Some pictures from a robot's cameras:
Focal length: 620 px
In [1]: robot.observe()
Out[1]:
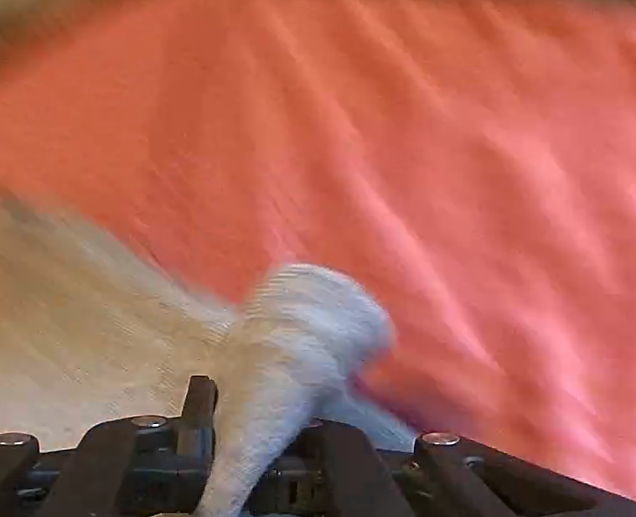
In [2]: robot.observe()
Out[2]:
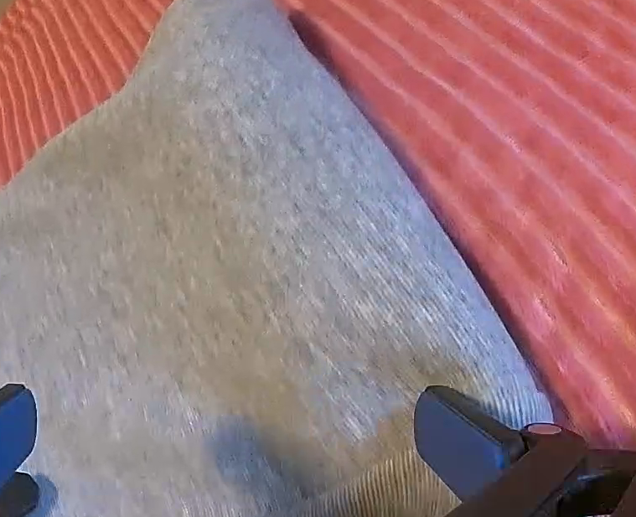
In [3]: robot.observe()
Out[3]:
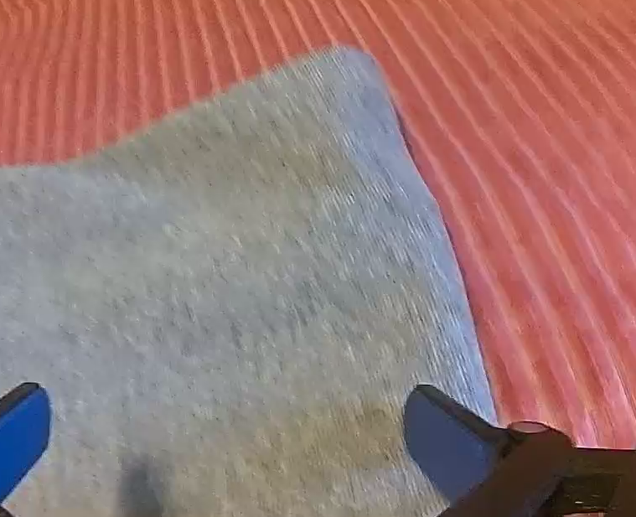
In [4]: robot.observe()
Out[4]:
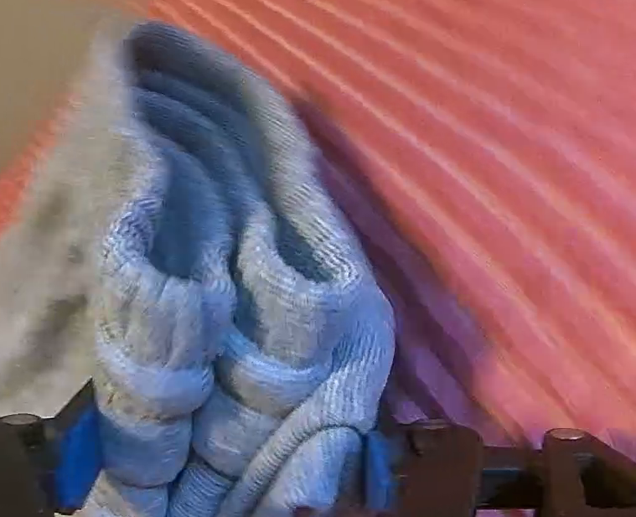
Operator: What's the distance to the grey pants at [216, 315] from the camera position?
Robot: 12.1 centimeters
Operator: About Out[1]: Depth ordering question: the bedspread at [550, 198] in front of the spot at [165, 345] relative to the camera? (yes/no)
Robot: no
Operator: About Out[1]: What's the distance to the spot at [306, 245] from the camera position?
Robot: 24.7 centimeters
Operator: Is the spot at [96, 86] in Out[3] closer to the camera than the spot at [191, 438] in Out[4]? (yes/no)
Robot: no
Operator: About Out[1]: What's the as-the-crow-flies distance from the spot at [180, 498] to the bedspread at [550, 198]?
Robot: 20.0 centimeters
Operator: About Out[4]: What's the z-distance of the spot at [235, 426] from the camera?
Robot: 12.3 centimeters
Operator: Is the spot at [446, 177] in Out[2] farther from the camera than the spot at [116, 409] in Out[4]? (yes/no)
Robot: yes
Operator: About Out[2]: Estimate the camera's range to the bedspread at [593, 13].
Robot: 18.0 centimeters
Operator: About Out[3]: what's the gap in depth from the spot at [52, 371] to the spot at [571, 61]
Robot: 6.7 centimeters
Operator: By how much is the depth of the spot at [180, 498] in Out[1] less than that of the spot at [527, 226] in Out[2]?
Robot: 7.8 centimeters
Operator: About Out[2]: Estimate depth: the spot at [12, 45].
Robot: 45.5 centimeters
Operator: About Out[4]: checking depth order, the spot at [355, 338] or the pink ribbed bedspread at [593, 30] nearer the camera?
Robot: the spot at [355, 338]
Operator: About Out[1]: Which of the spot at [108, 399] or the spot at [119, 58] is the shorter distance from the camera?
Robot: the spot at [108, 399]
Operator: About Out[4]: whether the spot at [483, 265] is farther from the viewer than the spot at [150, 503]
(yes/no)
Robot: yes
